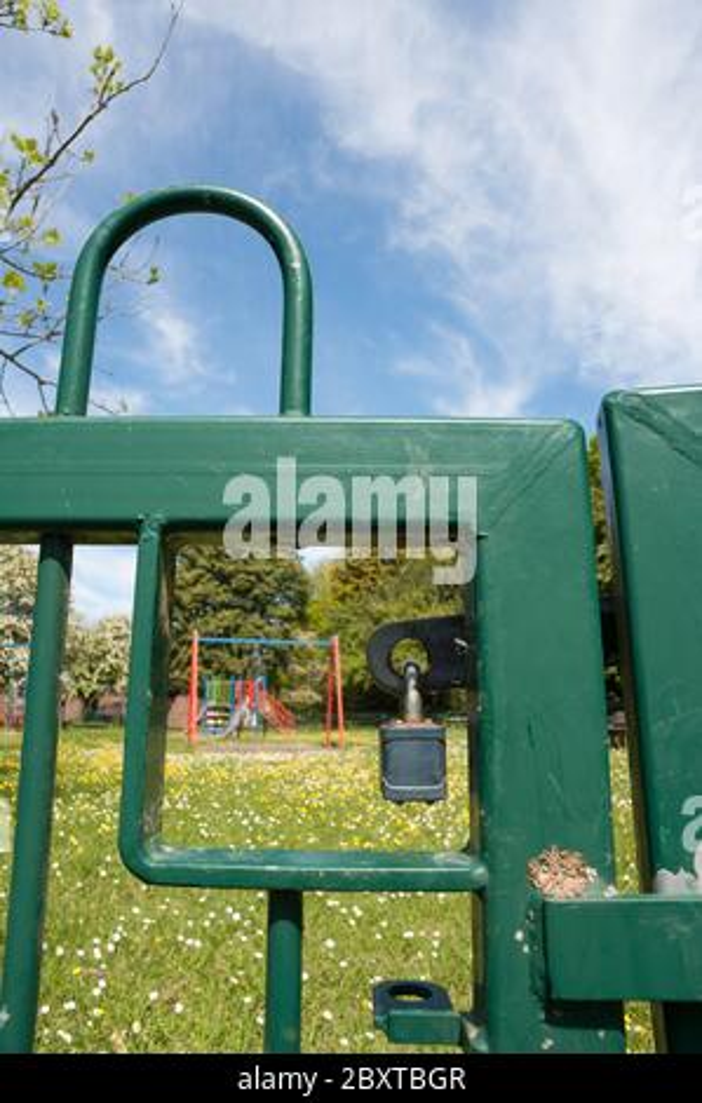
At what distance from the camera does the padlock appear? Measure in inches. A rough figure will do.
24 in
The padlock, length end to end? Measure in inches. A rough figure will do.
3 in
